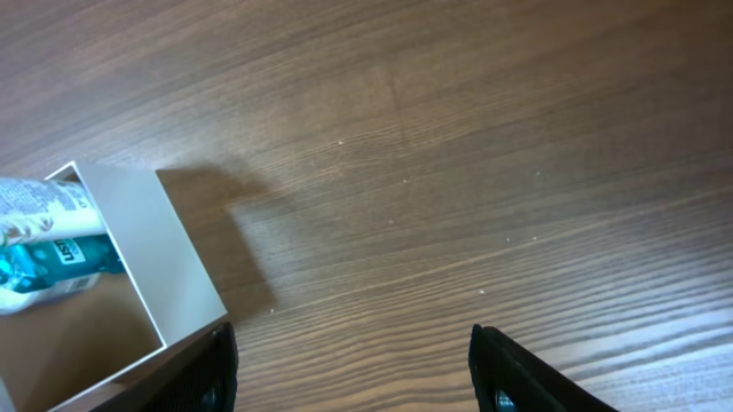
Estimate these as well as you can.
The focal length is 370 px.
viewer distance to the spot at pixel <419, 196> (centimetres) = 38
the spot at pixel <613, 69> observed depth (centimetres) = 35
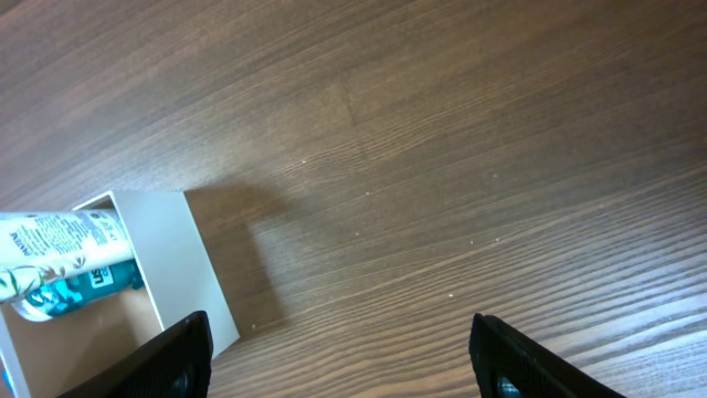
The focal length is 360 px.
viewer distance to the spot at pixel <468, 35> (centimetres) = 36
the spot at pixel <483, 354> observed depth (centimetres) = 9
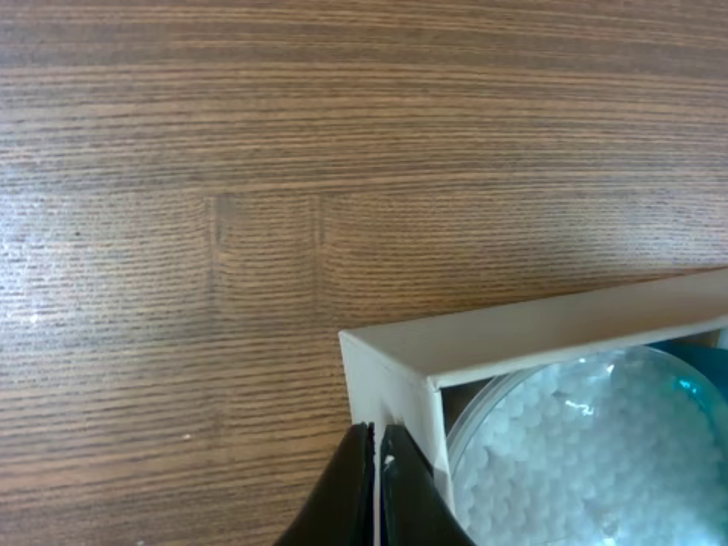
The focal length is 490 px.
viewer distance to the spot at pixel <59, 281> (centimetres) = 17
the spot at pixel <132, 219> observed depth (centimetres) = 17
